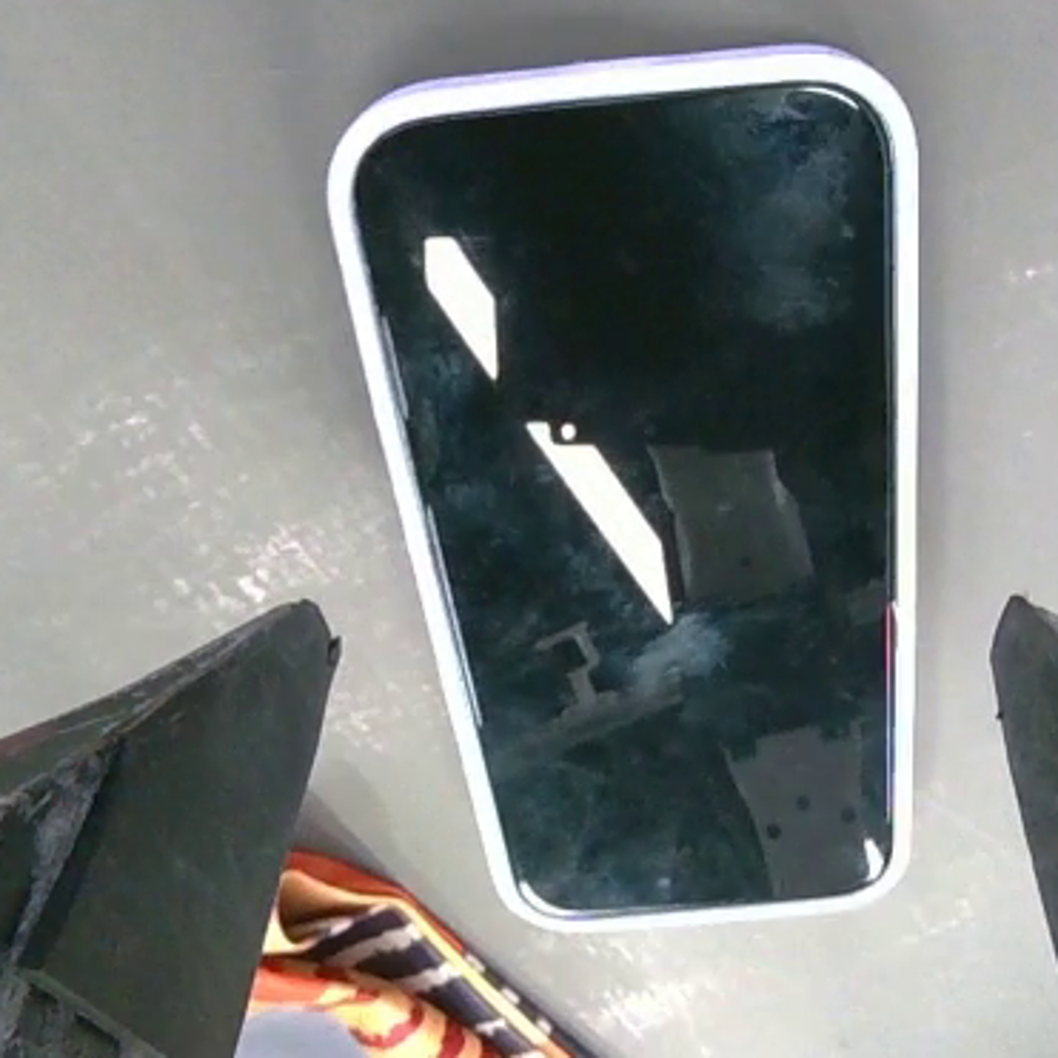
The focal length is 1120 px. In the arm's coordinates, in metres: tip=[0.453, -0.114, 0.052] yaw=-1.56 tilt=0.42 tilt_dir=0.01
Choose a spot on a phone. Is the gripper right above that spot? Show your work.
Phone: at (628, 278)
Spot straight below the gripper: (664, 536)
Error right in the image ≈ -0.005 m
Error up in the image ≈ 0.040 m
Image right, in the arm's axes = (cos(yaw), sin(yaw)) = (cos(-1.56), sin(-1.56)) = (0.011, -1.000)
Image up, in the arm's axes = (-sin(yaw), cos(yaw)) = (1.000, 0.011)
Move = error right × image right + error up × image up = -0.005 × (0.011, -1.000) + 0.040 × (1.000, 0.011) = (0.040, 0.005) m
New position = tip + move = (0.453, -0.114) + (0.040, 0.005) = (0.493, -0.109) m
Length of the move = √(0.040² + 0.005²) = 0.040 m
Lined up (within 0.02 m)? 0.040 ≥ 0.02, so no
